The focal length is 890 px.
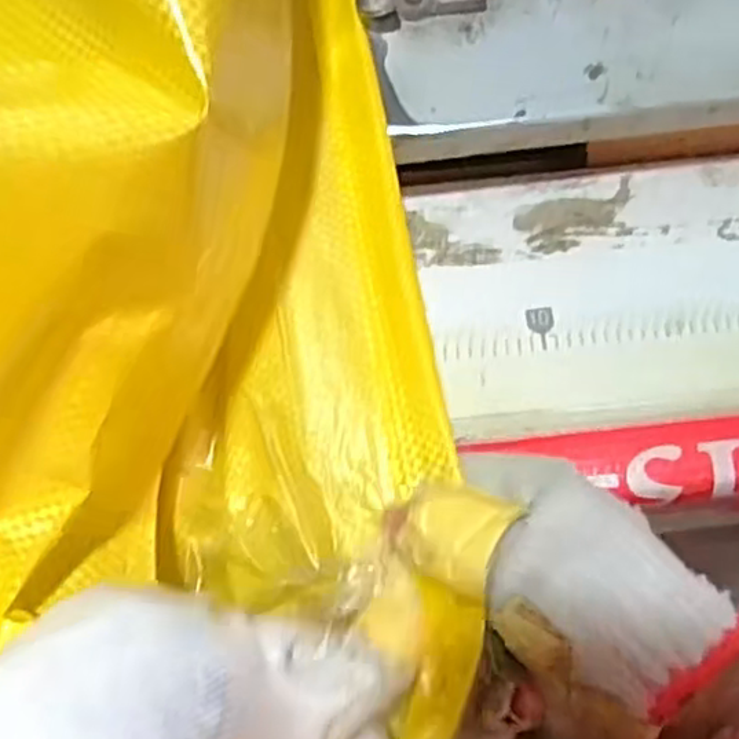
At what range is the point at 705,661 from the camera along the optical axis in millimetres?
236

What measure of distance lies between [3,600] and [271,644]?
78 mm

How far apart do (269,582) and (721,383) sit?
0.606 ft

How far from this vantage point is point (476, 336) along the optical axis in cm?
35.7

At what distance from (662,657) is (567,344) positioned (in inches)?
5.69

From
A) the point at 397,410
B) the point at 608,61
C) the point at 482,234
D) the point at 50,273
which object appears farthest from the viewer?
the point at 482,234

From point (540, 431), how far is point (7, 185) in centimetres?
21.2

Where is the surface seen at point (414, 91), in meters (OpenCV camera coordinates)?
(0.018, -0.109, 0.340)

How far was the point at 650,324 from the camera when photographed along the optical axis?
35.2 centimetres

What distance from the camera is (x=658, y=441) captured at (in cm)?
33.3

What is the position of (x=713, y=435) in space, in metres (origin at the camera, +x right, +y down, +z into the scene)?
(0.130, 0.025, 0.331)

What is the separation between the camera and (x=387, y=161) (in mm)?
325

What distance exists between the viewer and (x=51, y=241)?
0.682ft

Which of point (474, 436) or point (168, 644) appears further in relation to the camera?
point (474, 436)

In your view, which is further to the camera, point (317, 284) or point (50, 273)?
point (317, 284)

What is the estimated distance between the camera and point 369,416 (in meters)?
0.30

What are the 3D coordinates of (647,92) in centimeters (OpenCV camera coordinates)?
(10.8, -10.8, 33.0)

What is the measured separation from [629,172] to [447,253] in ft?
0.29

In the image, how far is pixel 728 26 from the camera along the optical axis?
33.7 centimetres

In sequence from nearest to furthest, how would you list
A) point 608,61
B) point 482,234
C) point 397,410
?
1. point 397,410
2. point 608,61
3. point 482,234

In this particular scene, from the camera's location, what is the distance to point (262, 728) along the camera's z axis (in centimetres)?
21.1

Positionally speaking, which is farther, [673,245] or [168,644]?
[673,245]

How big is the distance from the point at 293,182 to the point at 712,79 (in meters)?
0.17
